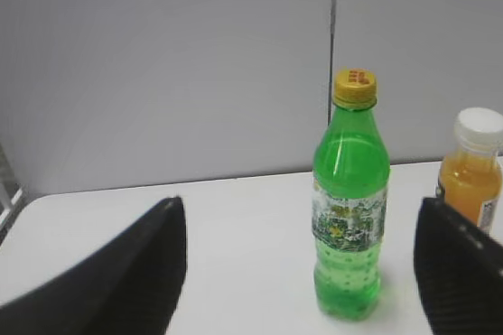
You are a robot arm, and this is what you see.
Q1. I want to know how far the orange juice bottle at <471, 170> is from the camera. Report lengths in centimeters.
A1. 38.2

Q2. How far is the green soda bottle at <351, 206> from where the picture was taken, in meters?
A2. 0.345

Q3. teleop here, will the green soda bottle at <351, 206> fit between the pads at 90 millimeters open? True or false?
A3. True.

